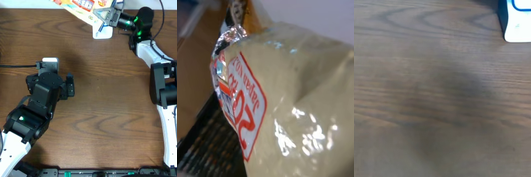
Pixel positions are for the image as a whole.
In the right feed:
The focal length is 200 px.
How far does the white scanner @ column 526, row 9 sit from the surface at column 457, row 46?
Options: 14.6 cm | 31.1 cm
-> 14.6 cm
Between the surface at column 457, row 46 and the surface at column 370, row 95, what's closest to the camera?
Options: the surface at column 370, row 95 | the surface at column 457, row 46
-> the surface at column 370, row 95
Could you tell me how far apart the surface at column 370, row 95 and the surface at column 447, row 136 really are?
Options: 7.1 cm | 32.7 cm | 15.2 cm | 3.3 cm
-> 15.2 cm
